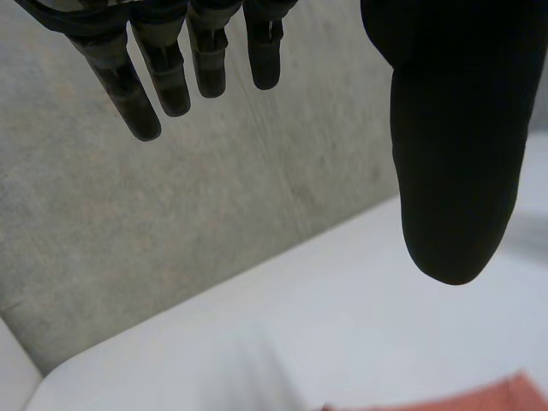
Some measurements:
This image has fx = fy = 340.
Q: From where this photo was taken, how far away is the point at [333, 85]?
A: It's 704 millimeters away.
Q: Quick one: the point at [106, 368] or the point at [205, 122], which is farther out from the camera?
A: The point at [205, 122] lies farther out.
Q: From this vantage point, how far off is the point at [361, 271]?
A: About 541 millimeters from the camera.
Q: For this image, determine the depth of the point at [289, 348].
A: Its depth is about 426 millimeters.
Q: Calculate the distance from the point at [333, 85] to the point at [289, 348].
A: Estimated: 529 millimeters.
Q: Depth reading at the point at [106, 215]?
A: 617 millimeters or so.
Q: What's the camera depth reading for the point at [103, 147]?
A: It's 598 millimeters away.
